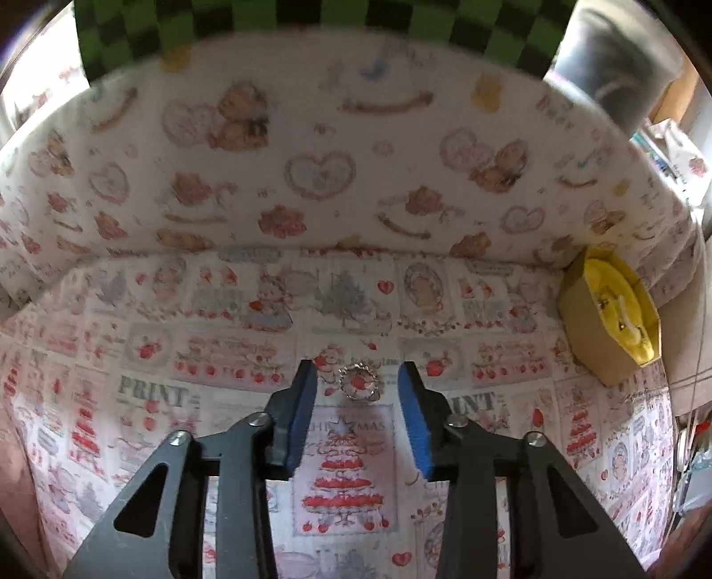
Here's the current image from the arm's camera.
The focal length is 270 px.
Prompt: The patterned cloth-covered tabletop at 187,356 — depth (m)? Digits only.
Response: 0.129

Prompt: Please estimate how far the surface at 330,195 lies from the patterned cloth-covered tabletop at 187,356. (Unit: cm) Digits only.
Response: 11.9

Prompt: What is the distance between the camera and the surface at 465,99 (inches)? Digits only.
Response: 3.4

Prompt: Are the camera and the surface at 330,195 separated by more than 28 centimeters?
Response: no

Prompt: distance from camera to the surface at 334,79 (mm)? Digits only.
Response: 81

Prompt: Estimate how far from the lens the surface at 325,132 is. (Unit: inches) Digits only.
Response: 4.1

